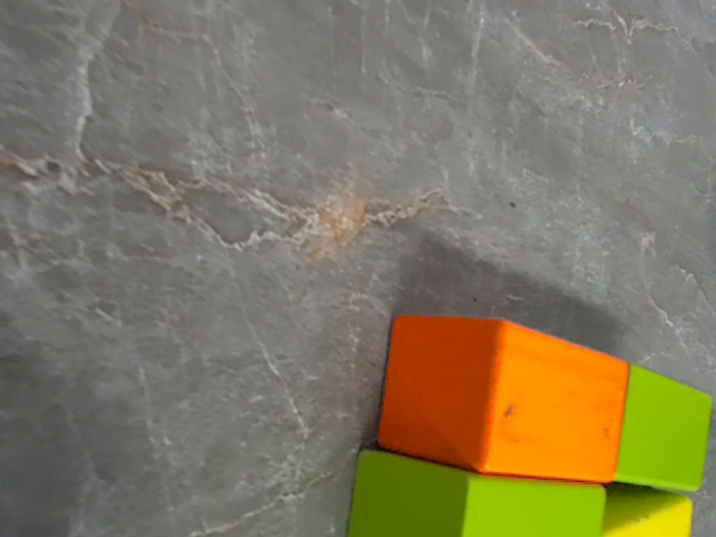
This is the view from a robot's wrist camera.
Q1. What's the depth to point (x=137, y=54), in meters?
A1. 0.116 m

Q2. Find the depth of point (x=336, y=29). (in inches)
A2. 6.0 in

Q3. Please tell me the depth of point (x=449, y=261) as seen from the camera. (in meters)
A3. 0.181 m

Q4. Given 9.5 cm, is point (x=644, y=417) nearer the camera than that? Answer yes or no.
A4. no

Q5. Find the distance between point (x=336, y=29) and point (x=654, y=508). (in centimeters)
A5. 15.0 cm

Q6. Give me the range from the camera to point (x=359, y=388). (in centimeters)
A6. 15.6 cm

